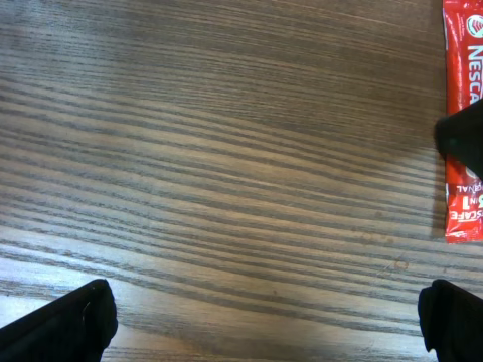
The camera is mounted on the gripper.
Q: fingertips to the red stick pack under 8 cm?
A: no
